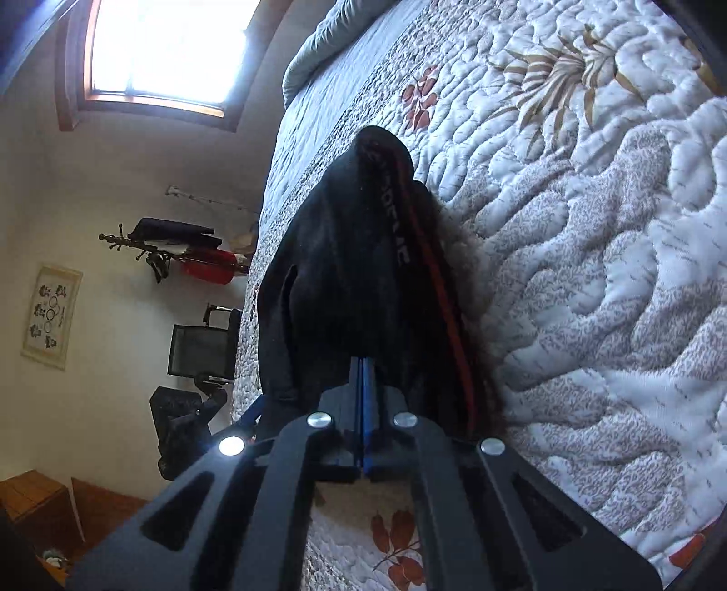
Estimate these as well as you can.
Depth-wise, point x=569, y=147 or point x=426, y=110: which comes first?
point x=569, y=147
which is nearer, point x=515, y=324 or point x=577, y=418
point x=577, y=418
Which is closer to the camera if you compare point x=219, y=207 and point x=268, y=96?
point x=268, y=96
what is distance of point x=185, y=128 to the camera
roughly 1621 millimeters
